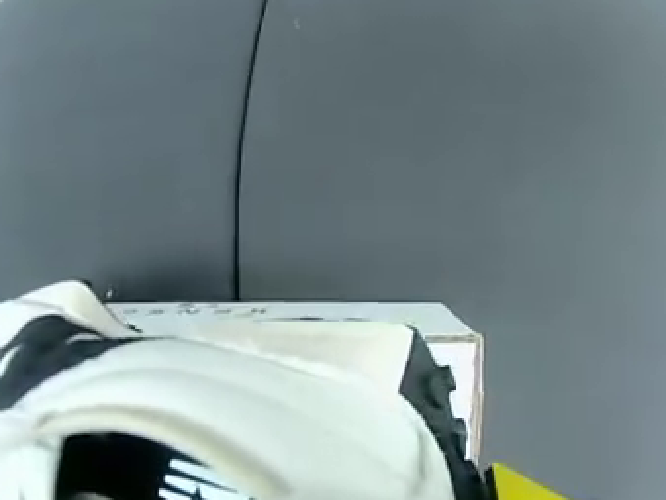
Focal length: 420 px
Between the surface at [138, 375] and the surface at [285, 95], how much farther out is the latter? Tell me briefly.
The surface at [285, 95] sits 23.4cm further back.

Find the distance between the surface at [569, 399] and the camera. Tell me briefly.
I'd say 31.1cm.

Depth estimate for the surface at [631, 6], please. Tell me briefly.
Roughly 29.2cm.

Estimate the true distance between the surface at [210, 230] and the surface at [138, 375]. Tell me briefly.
Roughly 25.1cm.

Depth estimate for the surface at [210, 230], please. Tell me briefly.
The depth is 32.3cm.

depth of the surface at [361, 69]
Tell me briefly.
I'd say 31.2cm.

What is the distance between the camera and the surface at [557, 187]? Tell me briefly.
I'd estimate 30.5cm.

